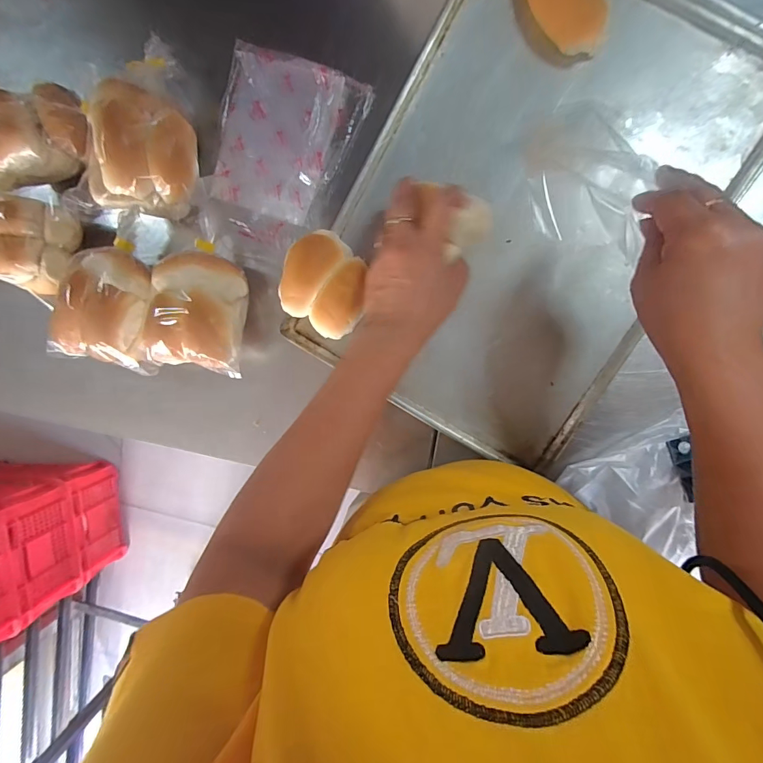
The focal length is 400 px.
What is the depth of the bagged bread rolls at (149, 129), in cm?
42.3
